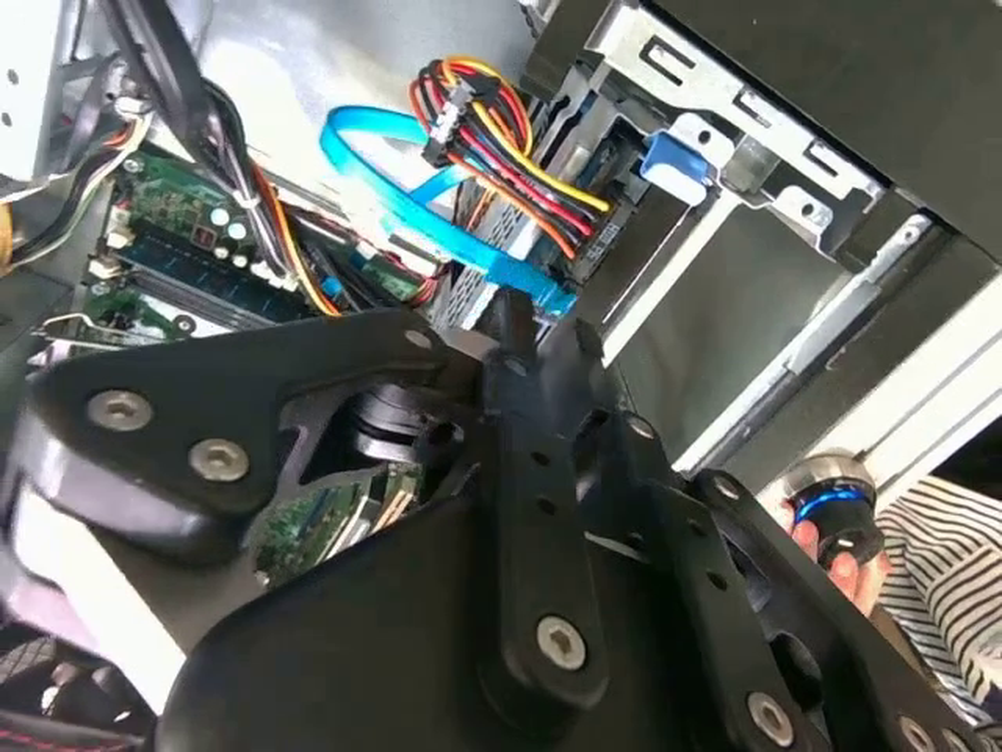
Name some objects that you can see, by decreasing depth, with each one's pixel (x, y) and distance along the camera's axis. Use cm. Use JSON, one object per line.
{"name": "green circuit board", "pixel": [295, 536], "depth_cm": 42.0}
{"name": "green circuit board", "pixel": [121, 315], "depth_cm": 31.9}
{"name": "black cable bundle", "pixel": [60, 224], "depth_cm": 29.2}
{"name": "green circuit board", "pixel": [166, 193], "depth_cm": 29.2}
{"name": "blue flat cable", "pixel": [445, 179], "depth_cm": 23.8}
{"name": "multicolored power cable", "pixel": [493, 141], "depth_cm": 15.6}
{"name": "metal drive bracket", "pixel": [655, 55], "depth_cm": 13.0}

